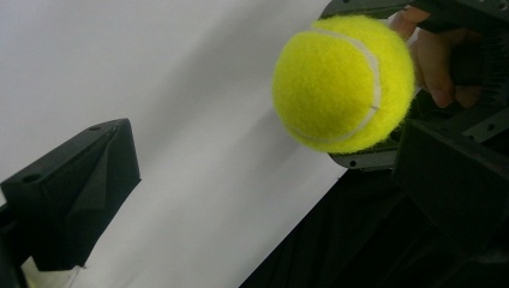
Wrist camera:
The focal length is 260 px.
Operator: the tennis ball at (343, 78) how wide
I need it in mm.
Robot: 60 mm
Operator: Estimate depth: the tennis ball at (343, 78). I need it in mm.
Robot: 102 mm
